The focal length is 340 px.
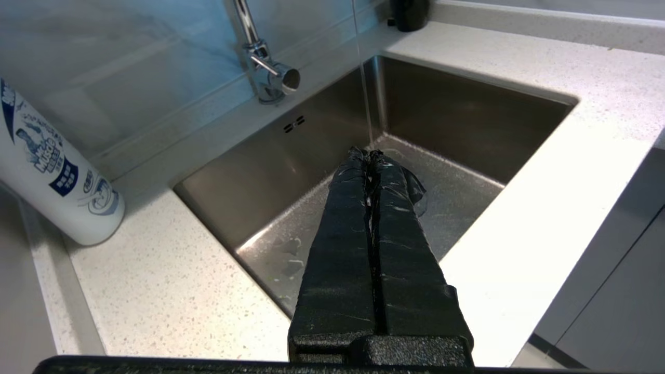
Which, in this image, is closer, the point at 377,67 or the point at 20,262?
the point at 20,262

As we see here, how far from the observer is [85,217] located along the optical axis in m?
0.439

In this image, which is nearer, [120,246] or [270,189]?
[120,246]

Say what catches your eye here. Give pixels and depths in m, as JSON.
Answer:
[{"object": "steel sink", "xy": [436, 120], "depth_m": 0.703}, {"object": "white bottle", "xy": [51, 171], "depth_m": 0.397}]

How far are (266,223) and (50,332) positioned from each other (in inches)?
15.79

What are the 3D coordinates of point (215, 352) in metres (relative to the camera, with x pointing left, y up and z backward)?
(0.116, -0.156, -0.331)

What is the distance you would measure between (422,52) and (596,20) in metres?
0.280

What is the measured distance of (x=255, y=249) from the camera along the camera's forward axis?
67.2cm

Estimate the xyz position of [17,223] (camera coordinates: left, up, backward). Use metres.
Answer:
(0.421, -0.038, -0.448)

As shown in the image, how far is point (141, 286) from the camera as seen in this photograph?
0.402 m

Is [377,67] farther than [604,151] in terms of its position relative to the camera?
Yes

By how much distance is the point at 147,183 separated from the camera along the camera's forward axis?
0.538m

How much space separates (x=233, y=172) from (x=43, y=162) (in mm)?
265

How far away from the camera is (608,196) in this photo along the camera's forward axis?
36.2 centimetres

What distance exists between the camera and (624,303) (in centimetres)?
66.8

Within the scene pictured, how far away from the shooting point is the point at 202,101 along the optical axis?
612 millimetres

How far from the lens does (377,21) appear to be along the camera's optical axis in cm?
79.7

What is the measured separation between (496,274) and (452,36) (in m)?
0.546
